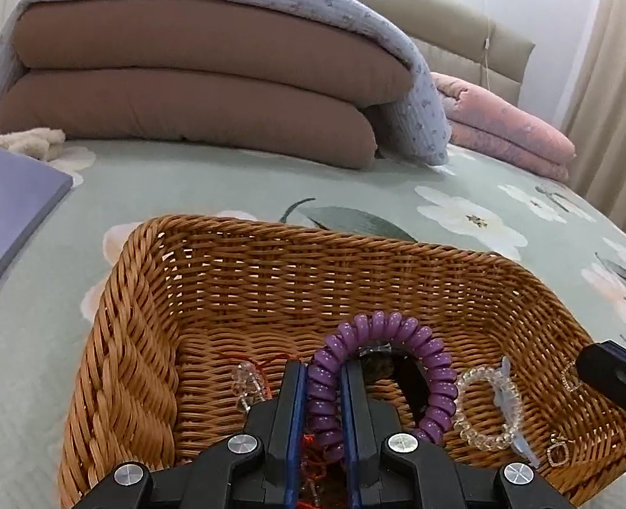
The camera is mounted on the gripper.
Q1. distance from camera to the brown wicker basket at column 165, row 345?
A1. 17.9 cm.

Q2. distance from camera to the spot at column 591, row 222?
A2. 86.8 cm.

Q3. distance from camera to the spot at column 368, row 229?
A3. 39.9 cm.

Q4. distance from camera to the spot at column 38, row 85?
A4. 38.9 cm.

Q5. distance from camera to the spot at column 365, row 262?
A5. 23.3 cm.

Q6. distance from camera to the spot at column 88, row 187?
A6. 33.8 cm.

